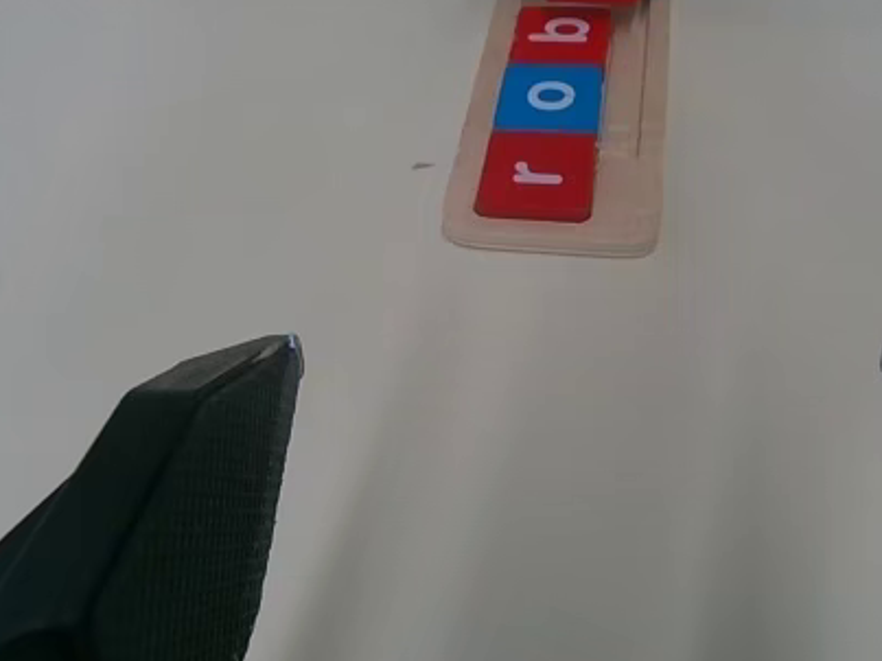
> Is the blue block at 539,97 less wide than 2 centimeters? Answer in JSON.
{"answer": false}
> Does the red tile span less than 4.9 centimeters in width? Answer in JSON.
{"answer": true}
